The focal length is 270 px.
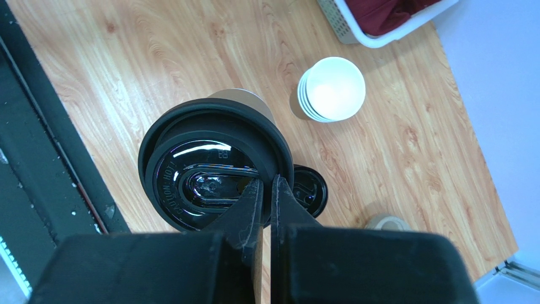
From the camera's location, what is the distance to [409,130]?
55.7 cm

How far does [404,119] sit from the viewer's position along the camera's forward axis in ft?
1.818

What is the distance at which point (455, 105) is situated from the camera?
581mm

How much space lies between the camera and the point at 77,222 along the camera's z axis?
422mm

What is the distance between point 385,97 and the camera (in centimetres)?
54.4

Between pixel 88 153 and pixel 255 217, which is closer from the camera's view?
pixel 255 217

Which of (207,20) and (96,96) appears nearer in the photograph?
(96,96)

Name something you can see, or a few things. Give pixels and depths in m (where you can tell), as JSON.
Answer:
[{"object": "tape roll", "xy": [386, 222]}, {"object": "takeout coffee", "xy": [216, 164], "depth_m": 0.141}]

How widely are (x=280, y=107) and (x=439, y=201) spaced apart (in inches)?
15.70

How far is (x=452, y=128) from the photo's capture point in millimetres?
580

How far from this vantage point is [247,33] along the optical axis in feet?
1.581

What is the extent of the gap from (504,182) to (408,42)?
14.41 inches

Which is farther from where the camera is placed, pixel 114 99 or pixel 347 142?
pixel 347 142

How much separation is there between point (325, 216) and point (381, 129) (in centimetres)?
20.6

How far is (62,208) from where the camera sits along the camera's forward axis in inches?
16.42

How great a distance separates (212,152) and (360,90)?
1.022ft

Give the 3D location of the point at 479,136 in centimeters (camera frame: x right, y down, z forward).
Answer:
(46.5, -3.1, 58.7)

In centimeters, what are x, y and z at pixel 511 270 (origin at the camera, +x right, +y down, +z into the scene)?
(57.8, 28.2, 63.8)
